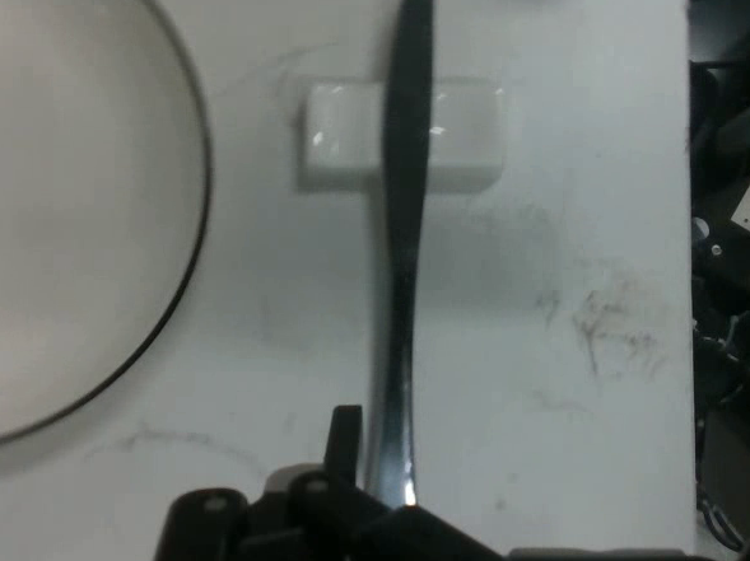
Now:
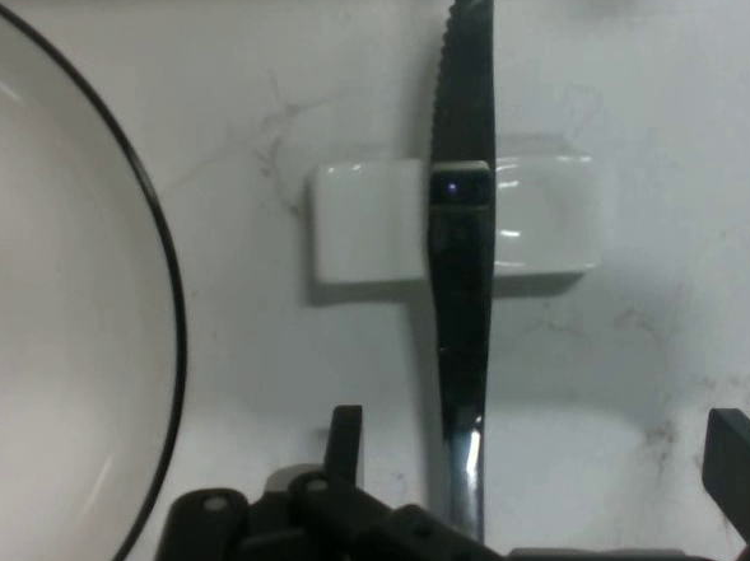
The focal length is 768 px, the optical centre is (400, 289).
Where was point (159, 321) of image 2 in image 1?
[192, 192]
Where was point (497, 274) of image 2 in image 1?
[432, 167]
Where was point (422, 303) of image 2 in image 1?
[380, 193]
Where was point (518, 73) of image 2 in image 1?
[458, 36]
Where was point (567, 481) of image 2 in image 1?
[479, 328]
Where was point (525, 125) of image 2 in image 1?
[461, 72]
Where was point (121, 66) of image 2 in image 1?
[179, 16]
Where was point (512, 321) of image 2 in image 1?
[443, 212]
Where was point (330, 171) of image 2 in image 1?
[319, 88]
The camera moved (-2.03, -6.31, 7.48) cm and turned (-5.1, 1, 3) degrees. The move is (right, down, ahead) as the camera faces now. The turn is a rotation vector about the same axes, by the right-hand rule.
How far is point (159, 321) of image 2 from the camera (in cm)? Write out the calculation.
Same point in image 1: (192, 192)
Lens distortion: small
With the camera's turn undone = (192, 192) rotated by (5.1, -1, -3) degrees = (168, 133)
Disparity in y = 133 - 321 = -188 px
Pixels from centre = 133 - 289 = -156 px
Depth = (focal length * move down - pixels from centre * move ahead) / disparity = (768 * (-6.31) - (-156) * 7.48) / (-188) = (-4846.08 - (-1166.88)) / (-188) = -3679.2 / (-188) = 19.6 cm
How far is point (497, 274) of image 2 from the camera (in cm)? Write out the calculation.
Same point in image 1: (432, 167)
Lens distortion: small
With the camera's turn undone = (432, 167) rotated by (5.1, -1, -3) degrees = (411, 95)
Disparity in y = 95 - 274 = -179 px
Pixels from centre = 95 - 289 = -194 px
Depth = (focal length * move down - pixels from centre * move ahead) / disparity = (768 * (-6.31) - (-194) * 7.48) / (-179) = (-4846.08 - (-1451.12)) / (-179) = -3394.96 / (-179) = 19.0 cm
